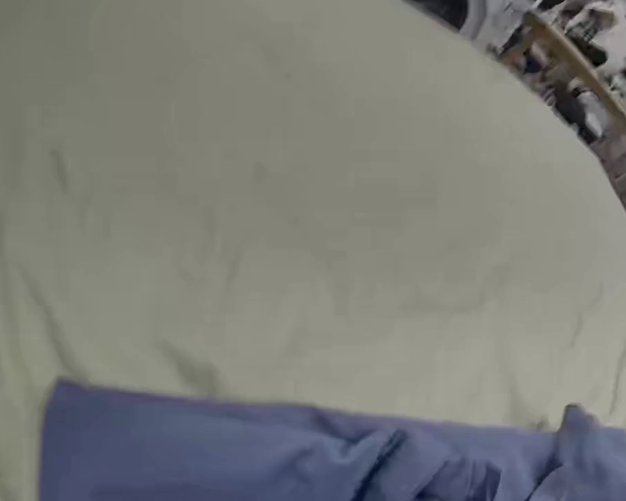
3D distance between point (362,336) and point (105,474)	16cm.
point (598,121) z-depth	354cm.
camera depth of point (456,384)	24cm.
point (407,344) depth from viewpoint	25cm.
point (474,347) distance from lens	27cm.
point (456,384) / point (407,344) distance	5cm.
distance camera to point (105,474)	13cm.
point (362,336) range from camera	23cm.
